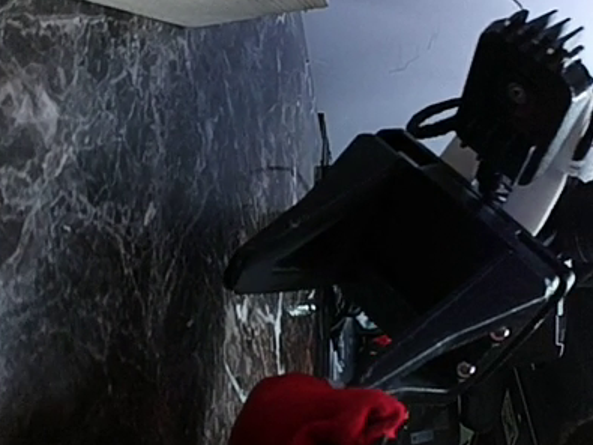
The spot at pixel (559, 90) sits 0.128 m from the camera.
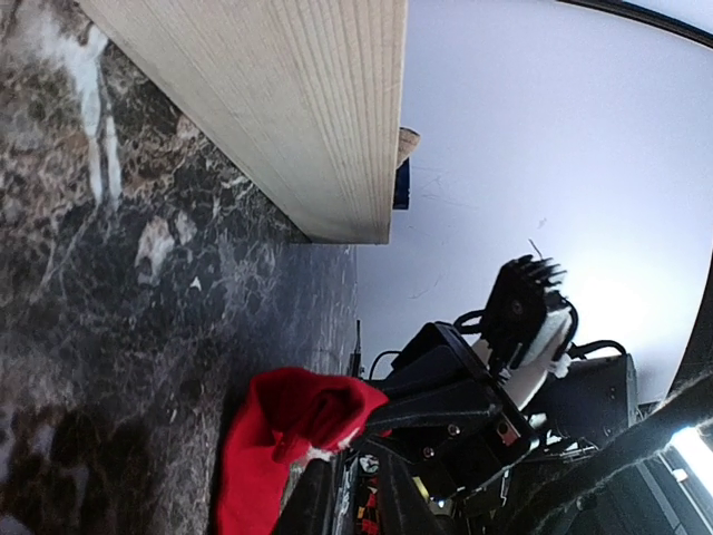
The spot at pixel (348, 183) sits 0.138 m from the camera.
